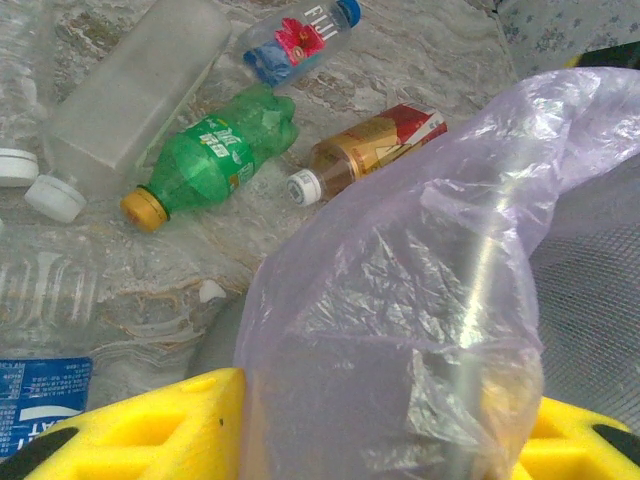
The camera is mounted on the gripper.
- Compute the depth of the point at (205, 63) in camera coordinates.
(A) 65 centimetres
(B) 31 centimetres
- (B) 31 centimetres
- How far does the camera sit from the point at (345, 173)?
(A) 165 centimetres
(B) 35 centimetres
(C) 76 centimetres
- (B) 35 centimetres
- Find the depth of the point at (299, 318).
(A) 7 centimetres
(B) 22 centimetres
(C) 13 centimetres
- (A) 7 centimetres
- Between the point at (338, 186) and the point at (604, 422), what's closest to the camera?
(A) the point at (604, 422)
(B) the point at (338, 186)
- (A) the point at (604, 422)
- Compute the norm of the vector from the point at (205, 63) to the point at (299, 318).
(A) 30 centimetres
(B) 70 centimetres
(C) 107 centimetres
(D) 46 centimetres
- (A) 30 centimetres
